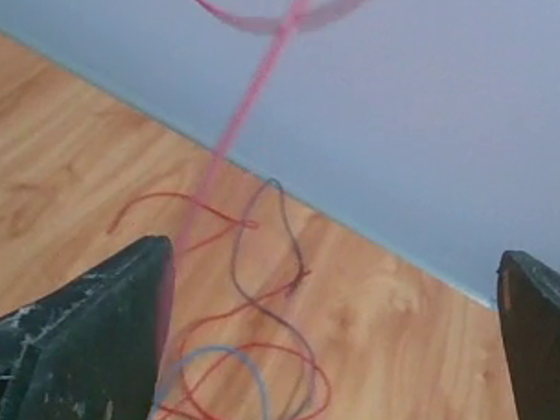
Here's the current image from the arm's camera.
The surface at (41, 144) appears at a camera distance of 53.8 cm.
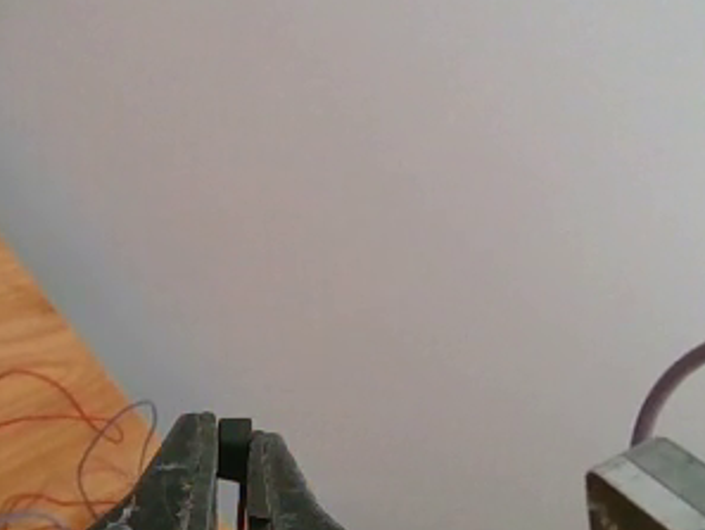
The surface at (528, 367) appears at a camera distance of 73.2 cm.
